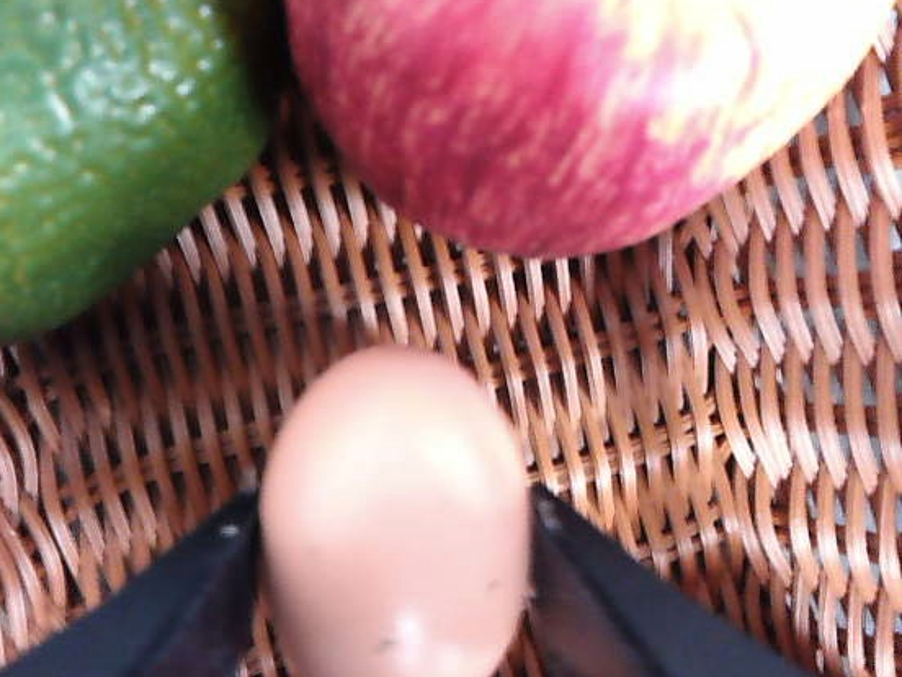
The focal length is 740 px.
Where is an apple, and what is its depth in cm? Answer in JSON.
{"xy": [576, 76], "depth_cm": 6.8}
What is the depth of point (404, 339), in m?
0.139
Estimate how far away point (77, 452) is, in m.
0.139
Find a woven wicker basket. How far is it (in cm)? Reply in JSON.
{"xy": [708, 429], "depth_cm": 14.0}
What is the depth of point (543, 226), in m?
0.085
